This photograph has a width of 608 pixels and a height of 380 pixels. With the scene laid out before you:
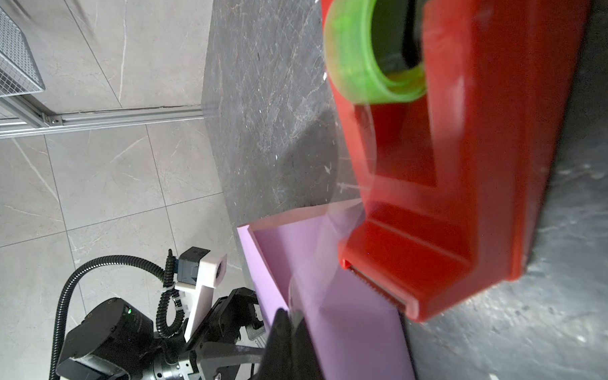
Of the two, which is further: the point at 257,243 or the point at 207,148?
the point at 207,148

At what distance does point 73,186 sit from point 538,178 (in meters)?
0.916

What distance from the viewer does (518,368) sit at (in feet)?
0.391

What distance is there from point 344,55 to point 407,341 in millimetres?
195

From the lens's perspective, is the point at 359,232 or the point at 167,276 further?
the point at 167,276

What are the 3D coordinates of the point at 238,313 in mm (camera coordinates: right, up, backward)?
(-91, -157, -302)

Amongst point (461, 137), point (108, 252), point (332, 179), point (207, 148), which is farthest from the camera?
point (207, 148)

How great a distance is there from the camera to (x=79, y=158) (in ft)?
2.053

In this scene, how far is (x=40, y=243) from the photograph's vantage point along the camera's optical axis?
56.6cm

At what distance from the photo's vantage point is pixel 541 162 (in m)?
0.084

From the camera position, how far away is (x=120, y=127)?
0.683m

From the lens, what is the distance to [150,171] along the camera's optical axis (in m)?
0.707

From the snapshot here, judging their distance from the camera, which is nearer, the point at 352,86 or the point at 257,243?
the point at 352,86

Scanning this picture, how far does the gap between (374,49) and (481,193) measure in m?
0.052

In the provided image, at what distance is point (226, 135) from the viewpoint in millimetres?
516

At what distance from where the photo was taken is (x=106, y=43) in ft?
1.431

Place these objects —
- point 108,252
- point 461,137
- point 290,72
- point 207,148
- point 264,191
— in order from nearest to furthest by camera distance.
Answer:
point 461,137, point 290,72, point 264,191, point 108,252, point 207,148

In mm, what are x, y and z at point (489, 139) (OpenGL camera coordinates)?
(52, 13, -67)

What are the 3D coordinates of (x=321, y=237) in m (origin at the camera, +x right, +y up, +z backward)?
(0.010, -0.029, -0.147)

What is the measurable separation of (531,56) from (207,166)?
32.97 inches

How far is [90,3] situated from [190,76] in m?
0.259

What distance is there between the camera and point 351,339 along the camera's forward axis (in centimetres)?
14.9

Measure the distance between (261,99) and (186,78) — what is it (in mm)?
452
